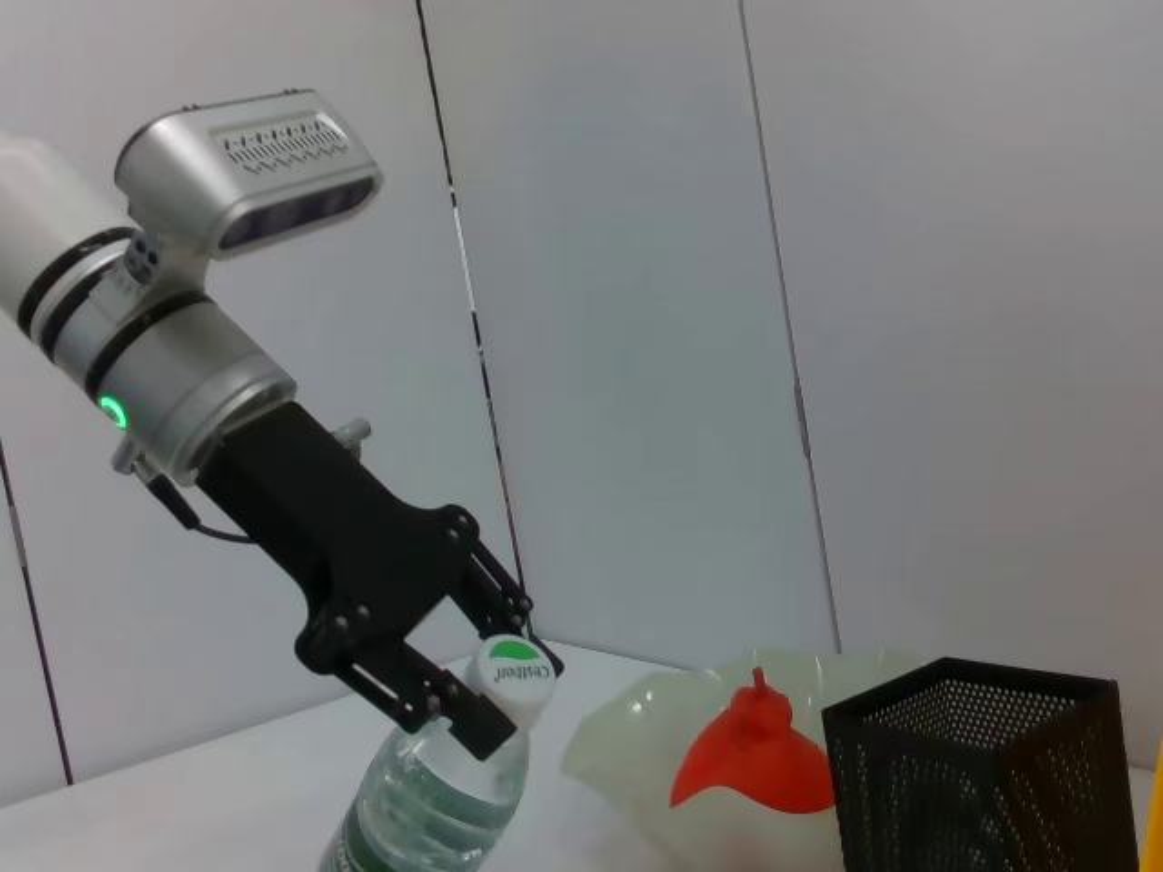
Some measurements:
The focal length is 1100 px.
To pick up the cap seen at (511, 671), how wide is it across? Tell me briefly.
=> Around 3.2 cm across.
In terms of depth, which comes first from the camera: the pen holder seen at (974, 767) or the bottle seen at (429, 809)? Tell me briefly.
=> The nearer one is the pen holder.
